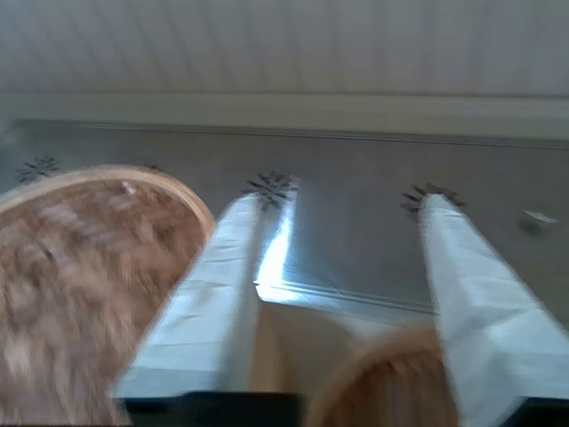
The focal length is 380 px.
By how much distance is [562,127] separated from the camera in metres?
0.63

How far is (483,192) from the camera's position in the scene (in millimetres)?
576

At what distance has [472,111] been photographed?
683 mm

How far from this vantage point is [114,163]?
32.69 inches

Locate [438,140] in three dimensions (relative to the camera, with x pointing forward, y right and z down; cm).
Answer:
(67.1, 27.7, -13.1)

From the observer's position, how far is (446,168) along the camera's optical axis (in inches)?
24.63

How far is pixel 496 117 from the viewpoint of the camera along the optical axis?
671 millimetres

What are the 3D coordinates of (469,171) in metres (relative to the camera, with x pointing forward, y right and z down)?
(0.611, 0.305, -0.069)

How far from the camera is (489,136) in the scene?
2.137 feet

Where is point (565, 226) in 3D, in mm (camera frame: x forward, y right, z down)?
(506, 391, 18)

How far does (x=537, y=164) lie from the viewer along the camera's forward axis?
59.0 centimetres

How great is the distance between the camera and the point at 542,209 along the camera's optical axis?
0.53 m
